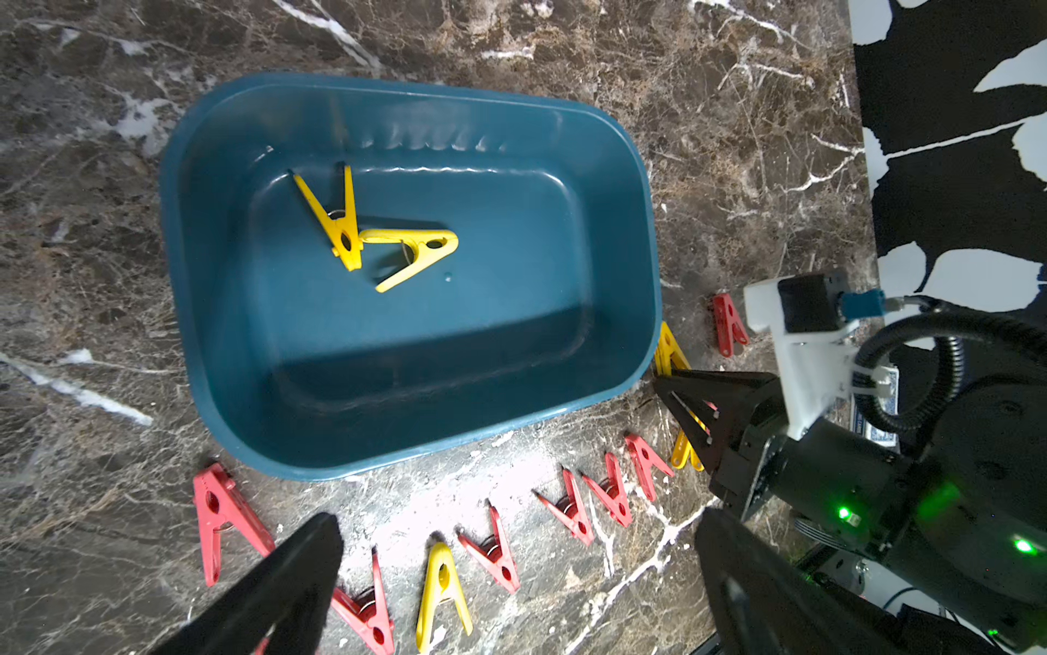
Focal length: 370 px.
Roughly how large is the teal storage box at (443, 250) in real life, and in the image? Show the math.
Actual size ≈ 24.6 cm
Edge pixels: (173, 298), (653, 214)
Size in the image = √((653 - 173)² + (298 - 214)²) = 487 px
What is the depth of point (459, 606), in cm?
23.6
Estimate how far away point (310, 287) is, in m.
0.214
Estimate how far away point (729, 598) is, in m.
0.084
